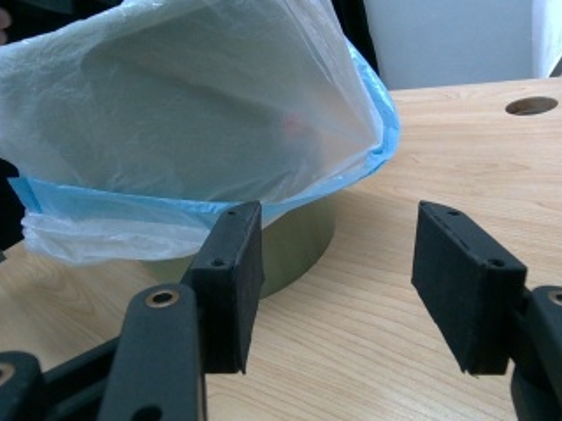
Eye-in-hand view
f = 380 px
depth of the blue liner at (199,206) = 21.0 centimeters
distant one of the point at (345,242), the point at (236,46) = the point at (345,242)
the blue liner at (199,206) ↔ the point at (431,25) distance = 183.5 centimeters
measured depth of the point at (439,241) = 8.9 centimeters
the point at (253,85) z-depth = 20.1 centimeters
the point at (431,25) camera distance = 167.5 centimeters
